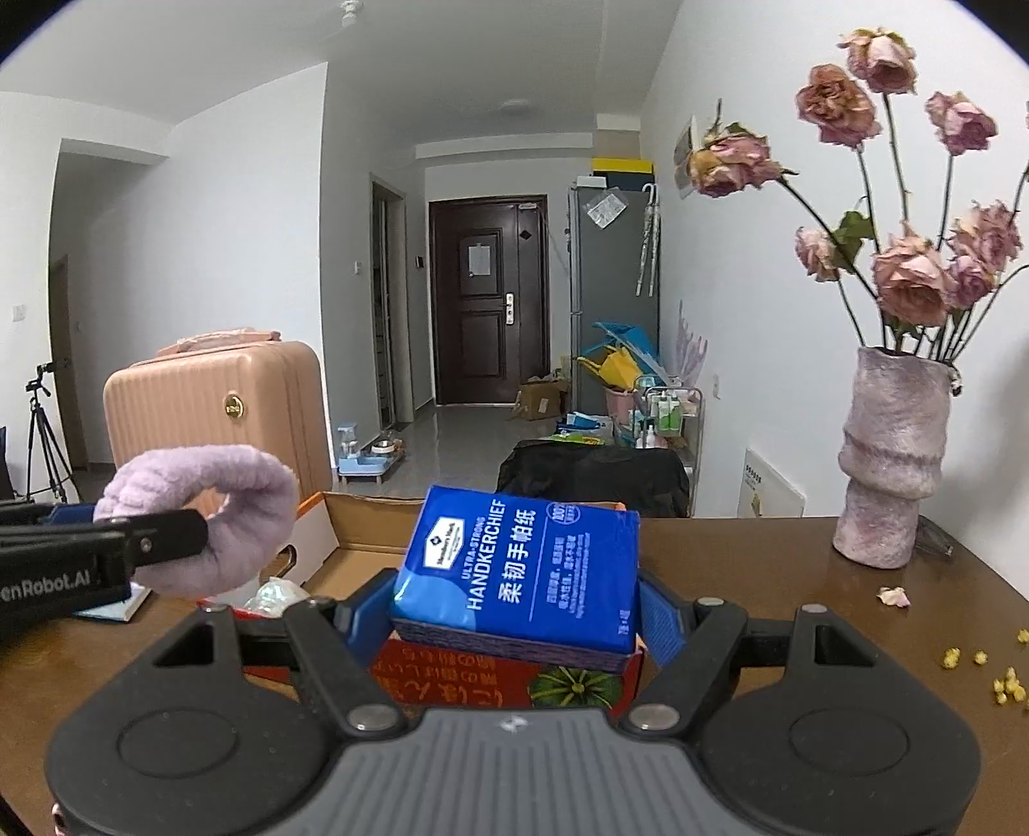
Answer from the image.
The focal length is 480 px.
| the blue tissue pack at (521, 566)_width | 0.065 m |
